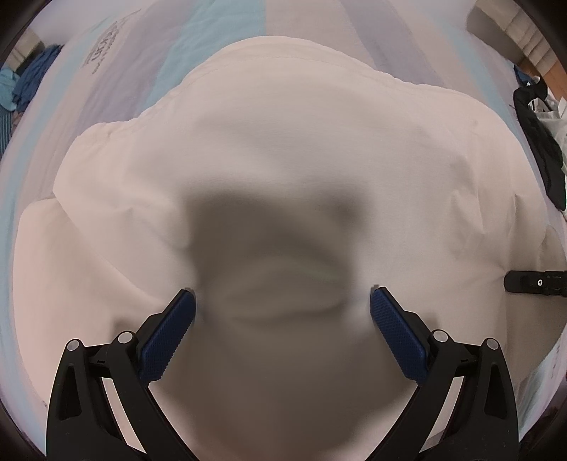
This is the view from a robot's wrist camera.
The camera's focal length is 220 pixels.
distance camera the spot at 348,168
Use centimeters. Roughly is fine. That's 12cm.
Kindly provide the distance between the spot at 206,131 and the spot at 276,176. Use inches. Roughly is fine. Straight line: 2in.
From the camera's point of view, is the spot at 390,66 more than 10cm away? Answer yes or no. Yes.
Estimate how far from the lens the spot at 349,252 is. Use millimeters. 121mm, roughly.
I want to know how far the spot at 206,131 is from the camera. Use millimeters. 122mm, roughly.
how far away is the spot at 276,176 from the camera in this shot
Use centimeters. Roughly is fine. It's 12cm away.
